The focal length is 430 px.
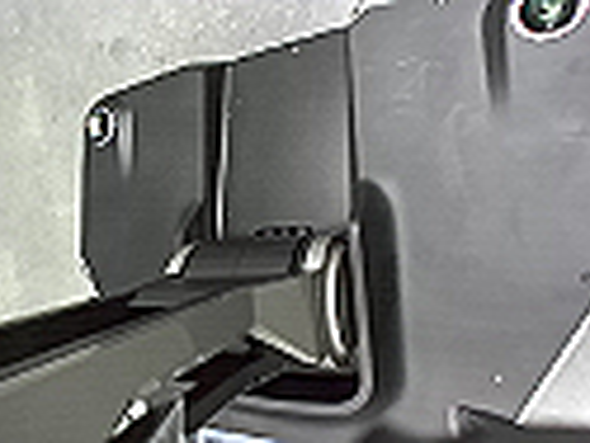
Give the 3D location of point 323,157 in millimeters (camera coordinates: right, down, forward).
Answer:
(31, -72, 487)

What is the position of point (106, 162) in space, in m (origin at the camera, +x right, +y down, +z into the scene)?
(-0.271, -0.085, 0.592)

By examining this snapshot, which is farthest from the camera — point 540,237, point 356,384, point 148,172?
point 148,172

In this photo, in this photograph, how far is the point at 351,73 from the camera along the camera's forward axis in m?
0.454

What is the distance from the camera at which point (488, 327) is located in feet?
1.244

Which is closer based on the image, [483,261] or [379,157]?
[483,261]

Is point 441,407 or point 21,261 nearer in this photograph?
point 441,407

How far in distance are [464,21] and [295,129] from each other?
8.01 inches

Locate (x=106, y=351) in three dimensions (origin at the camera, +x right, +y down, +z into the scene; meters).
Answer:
(-0.081, 0.056, 0.177)

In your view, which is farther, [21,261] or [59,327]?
[21,261]

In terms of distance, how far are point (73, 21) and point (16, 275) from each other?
684mm

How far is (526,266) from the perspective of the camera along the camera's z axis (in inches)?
14.78

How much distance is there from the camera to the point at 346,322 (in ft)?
1.245

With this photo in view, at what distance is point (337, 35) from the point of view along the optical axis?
0.515 metres

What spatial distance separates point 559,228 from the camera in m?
0.370

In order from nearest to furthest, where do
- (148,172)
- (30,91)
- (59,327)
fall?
(59,327) → (148,172) → (30,91)

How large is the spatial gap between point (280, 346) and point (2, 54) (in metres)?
1.233

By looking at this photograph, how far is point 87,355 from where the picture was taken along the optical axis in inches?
6.63

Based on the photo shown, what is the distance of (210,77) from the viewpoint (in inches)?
21.55

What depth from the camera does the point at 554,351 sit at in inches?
14.23

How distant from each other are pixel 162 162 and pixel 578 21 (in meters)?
0.453

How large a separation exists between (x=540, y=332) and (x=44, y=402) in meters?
0.364

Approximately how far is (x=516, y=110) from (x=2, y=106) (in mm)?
1235
